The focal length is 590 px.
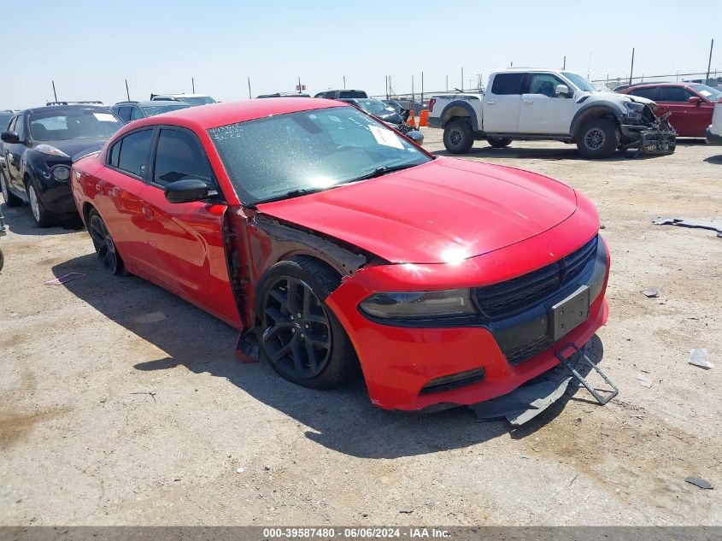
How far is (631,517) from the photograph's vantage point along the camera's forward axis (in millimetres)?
2330

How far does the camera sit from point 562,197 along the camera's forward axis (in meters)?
3.77

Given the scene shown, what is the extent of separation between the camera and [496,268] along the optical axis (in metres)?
2.83

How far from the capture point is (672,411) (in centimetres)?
303

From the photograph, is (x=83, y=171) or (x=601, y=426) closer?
(x=601, y=426)

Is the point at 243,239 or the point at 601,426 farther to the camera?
the point at 243,239

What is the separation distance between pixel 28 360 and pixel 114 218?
5.17 feet

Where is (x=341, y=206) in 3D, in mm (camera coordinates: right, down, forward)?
(-114, -371, 3441)

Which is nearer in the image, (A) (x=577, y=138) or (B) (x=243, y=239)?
(B) (x=243, y=239)

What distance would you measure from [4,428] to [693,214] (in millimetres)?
7197

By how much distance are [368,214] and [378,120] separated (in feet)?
6.16

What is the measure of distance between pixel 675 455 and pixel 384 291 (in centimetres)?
151

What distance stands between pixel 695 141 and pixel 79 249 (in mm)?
15104

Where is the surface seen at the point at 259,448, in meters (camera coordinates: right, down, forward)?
(-0.51, 0.89, 2.98)

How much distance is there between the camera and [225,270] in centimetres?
385

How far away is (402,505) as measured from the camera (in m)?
2.51

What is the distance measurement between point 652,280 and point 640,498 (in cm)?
296

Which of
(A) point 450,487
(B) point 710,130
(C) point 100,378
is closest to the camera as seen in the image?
(A) point 450,487

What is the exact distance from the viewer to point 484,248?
2922mm

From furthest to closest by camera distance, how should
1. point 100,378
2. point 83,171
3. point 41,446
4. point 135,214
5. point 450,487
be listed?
point 83,171, point 135,214, point 100,378, point 41,446, point 450,487

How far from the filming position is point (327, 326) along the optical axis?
321 cm

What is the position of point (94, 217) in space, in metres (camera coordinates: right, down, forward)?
(-2.72, -0.54, 6.07)

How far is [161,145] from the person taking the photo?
4656 mm
